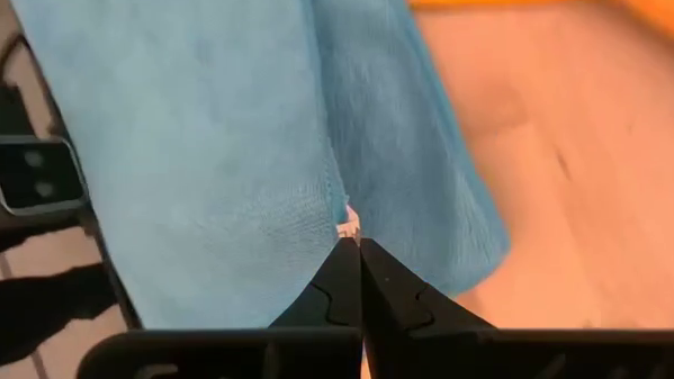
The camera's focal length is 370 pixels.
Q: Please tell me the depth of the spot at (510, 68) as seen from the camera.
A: 5.9 in
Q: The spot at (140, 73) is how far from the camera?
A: 7.6 in
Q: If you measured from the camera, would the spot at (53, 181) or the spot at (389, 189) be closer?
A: the spot at (389, 189)
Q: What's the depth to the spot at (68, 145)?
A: 8.6 in
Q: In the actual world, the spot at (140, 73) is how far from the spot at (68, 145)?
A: 2.9 in
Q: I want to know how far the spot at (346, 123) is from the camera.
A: 6.5 in
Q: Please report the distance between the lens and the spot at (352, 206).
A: 6.6 in
